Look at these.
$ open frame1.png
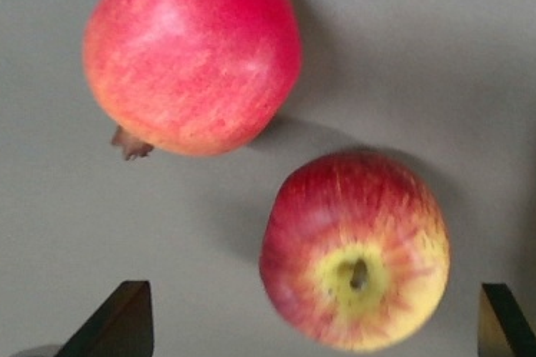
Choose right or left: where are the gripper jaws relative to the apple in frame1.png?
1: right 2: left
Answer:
2: left
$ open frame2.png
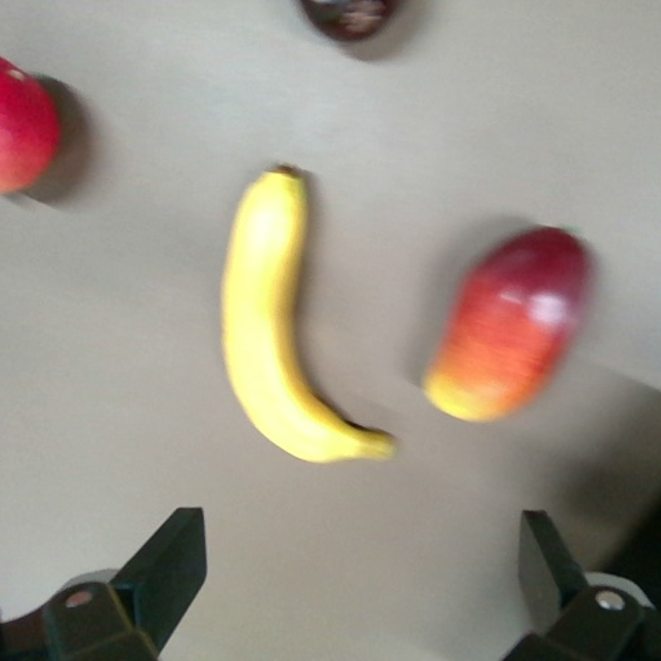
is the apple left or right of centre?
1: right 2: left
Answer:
2: left
